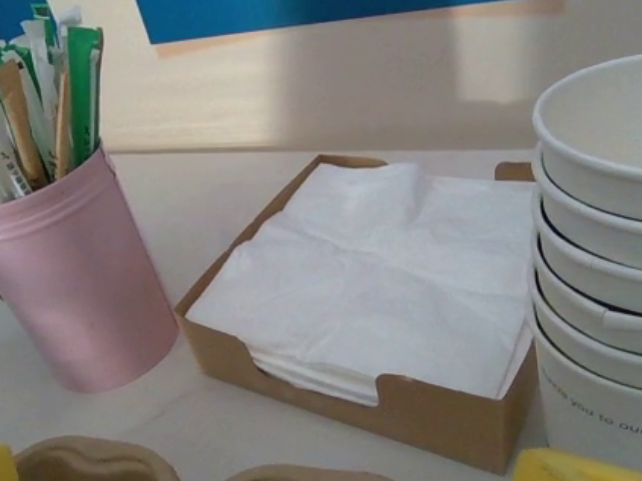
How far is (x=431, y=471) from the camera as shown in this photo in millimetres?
314

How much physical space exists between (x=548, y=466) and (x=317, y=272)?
1.015 feet

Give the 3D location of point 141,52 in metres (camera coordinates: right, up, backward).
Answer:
(-0.203, 0.213, -0.664)

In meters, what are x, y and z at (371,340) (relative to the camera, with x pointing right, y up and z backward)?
(0.027, -0.056, -0.338)

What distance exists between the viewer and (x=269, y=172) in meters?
0.624

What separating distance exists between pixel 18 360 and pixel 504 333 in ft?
1.179

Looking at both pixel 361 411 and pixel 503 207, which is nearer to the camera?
pixel 361 411

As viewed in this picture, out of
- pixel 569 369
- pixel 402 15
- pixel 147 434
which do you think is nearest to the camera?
pixel 569 369

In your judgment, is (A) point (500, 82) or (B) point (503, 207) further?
(A) point (500, 82)

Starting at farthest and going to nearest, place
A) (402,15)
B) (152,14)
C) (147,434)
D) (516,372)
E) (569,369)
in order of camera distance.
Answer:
1. (152,14)
2. (402,15)
3. (147,434)
4. (516,372)
5. (569,369)

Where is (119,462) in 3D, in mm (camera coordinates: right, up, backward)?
(-91, -101, -259)

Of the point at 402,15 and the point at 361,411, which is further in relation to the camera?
the point at 402,15

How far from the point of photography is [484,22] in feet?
1.746

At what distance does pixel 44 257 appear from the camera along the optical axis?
340 millimetres

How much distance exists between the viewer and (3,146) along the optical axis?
0.307 meters

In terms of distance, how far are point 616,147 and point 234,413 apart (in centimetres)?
25.5

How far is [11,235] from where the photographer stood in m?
0.329

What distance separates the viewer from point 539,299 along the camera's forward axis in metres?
0.230

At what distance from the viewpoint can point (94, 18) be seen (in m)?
0.657

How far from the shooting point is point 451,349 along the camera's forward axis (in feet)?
1.073

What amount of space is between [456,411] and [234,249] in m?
0.190

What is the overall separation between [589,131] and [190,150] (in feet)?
1.850

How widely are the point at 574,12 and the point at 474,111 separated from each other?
4.48 inches
